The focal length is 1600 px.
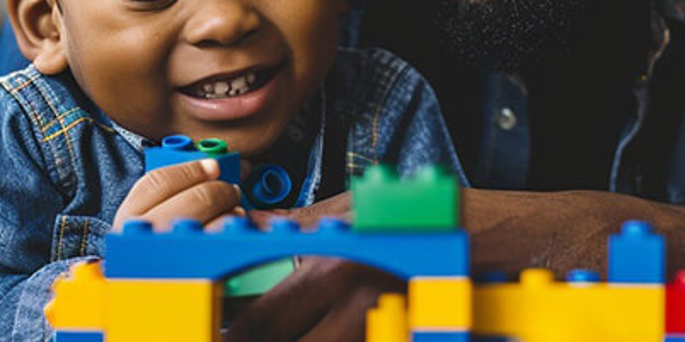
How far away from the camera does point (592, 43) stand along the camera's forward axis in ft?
4.45

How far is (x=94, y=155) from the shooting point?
1.11 meters

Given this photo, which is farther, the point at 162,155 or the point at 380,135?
the point at 380,135

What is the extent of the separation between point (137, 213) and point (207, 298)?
183 mm

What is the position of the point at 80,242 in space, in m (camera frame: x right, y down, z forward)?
(-0.17, 0.05, 1.06)

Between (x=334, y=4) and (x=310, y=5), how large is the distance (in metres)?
0.05

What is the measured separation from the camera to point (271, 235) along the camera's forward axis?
0.66 m

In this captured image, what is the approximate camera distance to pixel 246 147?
3.47ft

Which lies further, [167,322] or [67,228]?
[67,228]

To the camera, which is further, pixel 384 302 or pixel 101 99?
pixel 101 99

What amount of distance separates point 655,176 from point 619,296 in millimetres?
737

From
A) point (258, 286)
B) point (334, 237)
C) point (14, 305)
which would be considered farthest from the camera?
point (14, 305)

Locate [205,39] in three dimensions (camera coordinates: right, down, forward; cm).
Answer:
(-9, -8, 103)

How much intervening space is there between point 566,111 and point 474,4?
17 cm

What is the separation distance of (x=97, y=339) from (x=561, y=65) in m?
0.71

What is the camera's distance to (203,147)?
94cm

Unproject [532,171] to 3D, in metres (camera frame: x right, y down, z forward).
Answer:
(0.16, 0.00, 1.35)

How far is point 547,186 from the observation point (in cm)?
135

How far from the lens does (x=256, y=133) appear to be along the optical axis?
106cm

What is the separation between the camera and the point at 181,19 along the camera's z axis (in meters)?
1.04

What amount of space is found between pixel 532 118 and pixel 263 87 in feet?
1.22

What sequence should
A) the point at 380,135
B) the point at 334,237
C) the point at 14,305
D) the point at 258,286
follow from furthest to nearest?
the point at 380,135, the point at 14,305, the point at 258,286, the point at 334,237

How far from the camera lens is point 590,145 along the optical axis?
1362 mm
